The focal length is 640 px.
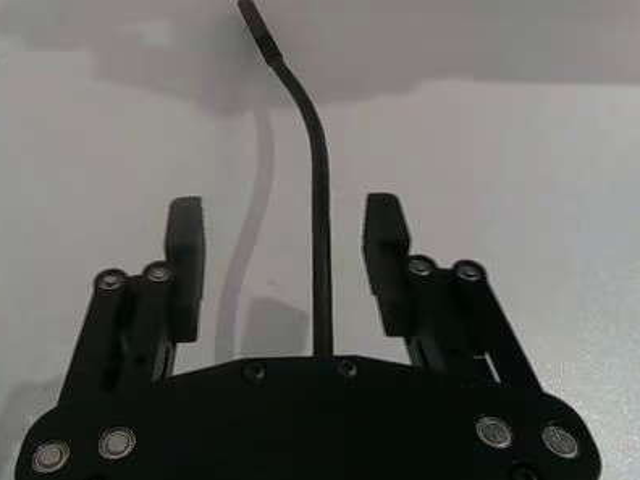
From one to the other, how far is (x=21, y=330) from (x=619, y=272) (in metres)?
0.188

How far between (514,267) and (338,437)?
0.404 ft

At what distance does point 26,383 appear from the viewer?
0.604 feet

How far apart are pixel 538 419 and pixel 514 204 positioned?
0.400 ft

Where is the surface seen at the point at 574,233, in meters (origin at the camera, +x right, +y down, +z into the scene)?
(0.082, -0.003, 0.215)

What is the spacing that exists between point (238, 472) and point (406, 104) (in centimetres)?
16.4

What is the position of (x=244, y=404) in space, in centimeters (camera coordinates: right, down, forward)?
(-1.2, 2.7, 10.6)

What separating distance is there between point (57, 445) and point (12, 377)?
0.101 meters

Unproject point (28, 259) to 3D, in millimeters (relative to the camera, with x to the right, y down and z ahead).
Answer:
(-95, 6, 201)

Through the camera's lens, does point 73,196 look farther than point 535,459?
Yes

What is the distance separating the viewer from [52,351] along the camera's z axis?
19.0 centimetres

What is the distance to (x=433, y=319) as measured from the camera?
141 mm

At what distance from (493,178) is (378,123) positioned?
4.3 cm

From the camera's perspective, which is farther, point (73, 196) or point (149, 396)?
point (73, 196)

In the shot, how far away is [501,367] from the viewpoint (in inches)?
5.06

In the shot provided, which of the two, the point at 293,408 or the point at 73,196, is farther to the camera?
the point at 73,196

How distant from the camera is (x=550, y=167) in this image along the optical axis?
22.4 centimetres

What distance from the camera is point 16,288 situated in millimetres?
198

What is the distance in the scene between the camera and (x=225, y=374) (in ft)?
0.363

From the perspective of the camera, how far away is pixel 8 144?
215 millimetres

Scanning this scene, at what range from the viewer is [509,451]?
3.99 inches
